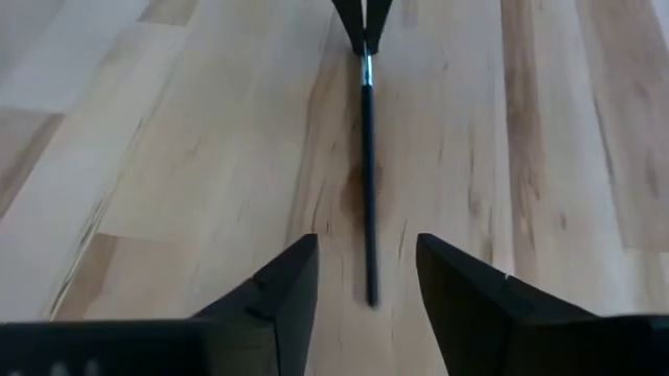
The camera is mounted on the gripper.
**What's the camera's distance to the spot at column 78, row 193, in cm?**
Estimated at 15.3 centimeters.

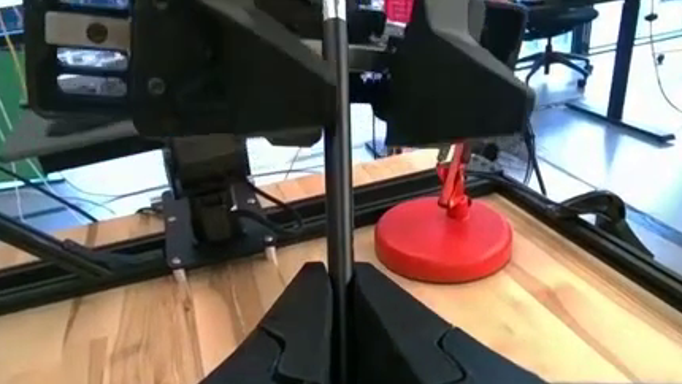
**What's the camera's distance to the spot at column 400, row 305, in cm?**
Estimated at 8.5 centimeters.

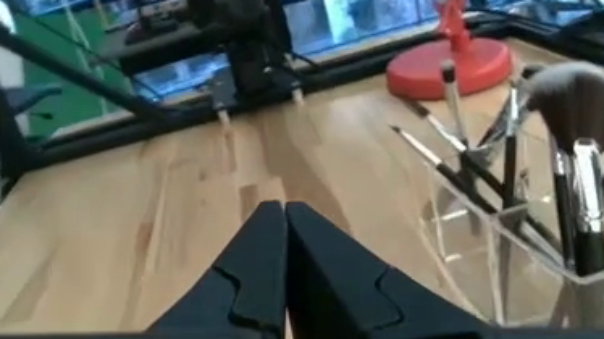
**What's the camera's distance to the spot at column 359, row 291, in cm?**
Estimated at 7.1 centimeters.

